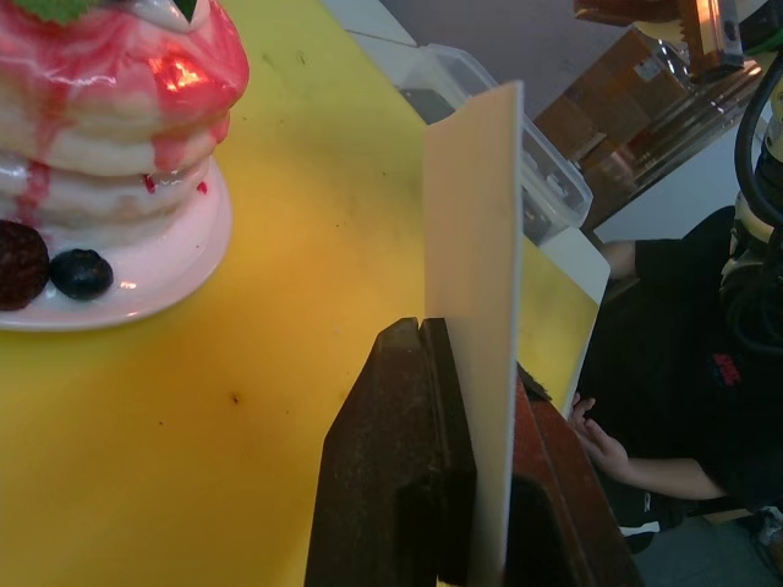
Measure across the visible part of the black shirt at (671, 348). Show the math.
True size ≈ 45.7 cm
Endpoints: (637, 242), (714, 481)
Size in the image = sqrt((714 - 637)^2 + (481 - 242)^2) = 251 px
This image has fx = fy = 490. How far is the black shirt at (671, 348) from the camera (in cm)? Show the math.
Distance = focal length * true size / size in the image = 490 * 45.7 / 251 = 89.2 cm
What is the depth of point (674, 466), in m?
0.86
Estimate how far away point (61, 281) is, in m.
0.12
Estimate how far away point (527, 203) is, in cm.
42.7
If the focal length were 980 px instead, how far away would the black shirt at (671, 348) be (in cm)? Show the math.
Distance = focal length * true size / size in the image = 980 * 45.7 / 251 = 178.4 cm
